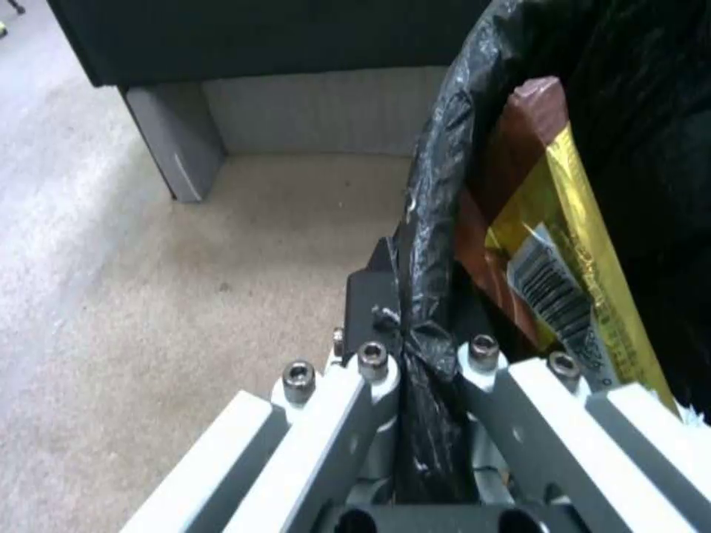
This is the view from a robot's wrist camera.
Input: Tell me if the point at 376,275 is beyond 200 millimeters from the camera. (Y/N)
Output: N
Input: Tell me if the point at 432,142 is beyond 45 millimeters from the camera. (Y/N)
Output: Y
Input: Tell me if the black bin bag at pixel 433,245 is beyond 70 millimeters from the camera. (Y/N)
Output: Y
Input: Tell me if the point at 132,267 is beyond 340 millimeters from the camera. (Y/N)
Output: Y
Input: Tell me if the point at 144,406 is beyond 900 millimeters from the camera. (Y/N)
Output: N
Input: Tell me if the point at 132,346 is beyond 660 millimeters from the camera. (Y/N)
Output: N
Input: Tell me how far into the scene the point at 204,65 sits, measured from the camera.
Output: about 497 millimeters
